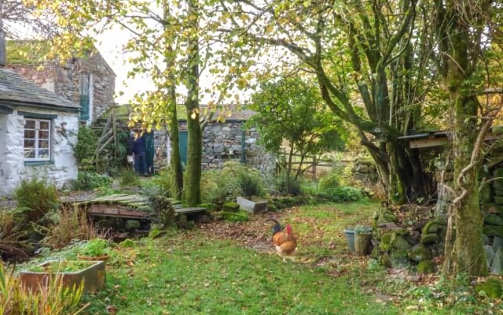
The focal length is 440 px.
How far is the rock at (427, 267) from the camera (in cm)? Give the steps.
Opposite edges: (416, 267), (436, 267)
Real size ≈ 25.2 cm
Size in pixels = 436 − 416 = 20 px
Depth = focal length × real size ÷ size in pixels = 440 × 25.2 ÷ 20 = 554.4 cm
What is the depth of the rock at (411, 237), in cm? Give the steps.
Opposite edges: (403, 236), (420, 236)
Real size ≈ 23.9 cm
Size in pixels = 420 − 403 = 17 px
Depth = focal length × real size ÷ size in pixels = 440 × 23.9 ÷ 17 = 618.6 cm
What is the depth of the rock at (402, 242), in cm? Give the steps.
Opposite edges: (392, 245), (410, 245)
Real size ≈ 24.4 cm
Size in pixels = 410 − 392 = 18 px
Depth = focal length × real size ÷ size in pixels = 440 × 24.4 ÷ 18 = 596.4 cm
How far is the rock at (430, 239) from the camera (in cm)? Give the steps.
Opposite edges: (420, 240), (438, 237)
Real size ≈ 24.8 cm
Size in pixels = √((438 − 420)² + (240 − 237)²) = 18 px
Depth = focal length × real size ÷ size in pixels = 440 × 24.8 ÷ 18 = 606.2 cm
